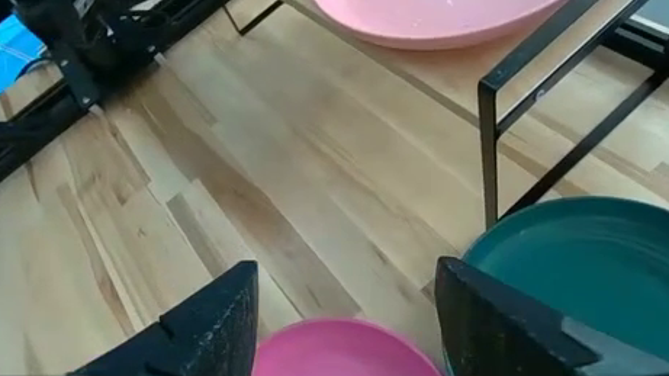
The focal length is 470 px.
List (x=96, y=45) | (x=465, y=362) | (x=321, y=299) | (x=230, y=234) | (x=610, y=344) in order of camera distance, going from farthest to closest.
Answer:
(x=96, y=45), (x=230, y=234), (x=321, y=299), (x=465, y=362), (x=610, y=344)

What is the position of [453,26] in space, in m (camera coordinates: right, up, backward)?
(0.073, 0.099, -0.298)

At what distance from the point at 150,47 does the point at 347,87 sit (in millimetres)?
290

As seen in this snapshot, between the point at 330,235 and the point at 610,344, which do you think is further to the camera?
the point at 330,235

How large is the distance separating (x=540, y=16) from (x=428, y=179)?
19.1 cm

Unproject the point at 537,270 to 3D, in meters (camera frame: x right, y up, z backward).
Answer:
(0.145, -0.060, -0.346)

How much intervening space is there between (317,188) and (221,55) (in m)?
0.250

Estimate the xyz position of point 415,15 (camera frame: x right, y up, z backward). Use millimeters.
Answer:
(52, 113, -313)

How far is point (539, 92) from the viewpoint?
0.269 meters

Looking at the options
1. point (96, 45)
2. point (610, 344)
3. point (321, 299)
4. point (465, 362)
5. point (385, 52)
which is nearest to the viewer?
point (610, 344)

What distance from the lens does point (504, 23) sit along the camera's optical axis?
0.815 feet

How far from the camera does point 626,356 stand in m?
0.065

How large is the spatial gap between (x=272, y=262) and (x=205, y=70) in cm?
28.8

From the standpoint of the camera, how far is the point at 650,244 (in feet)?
1.081

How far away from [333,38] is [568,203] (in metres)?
0.320

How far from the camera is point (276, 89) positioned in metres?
0.532

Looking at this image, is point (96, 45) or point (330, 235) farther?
point (96, 45)

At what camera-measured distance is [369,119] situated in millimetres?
475

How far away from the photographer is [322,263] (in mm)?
410

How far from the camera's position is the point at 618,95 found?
41.5 cm

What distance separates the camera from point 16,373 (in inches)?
17.25

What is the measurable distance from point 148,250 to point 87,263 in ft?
0.249

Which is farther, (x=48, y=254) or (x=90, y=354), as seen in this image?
(x=48, y=254)
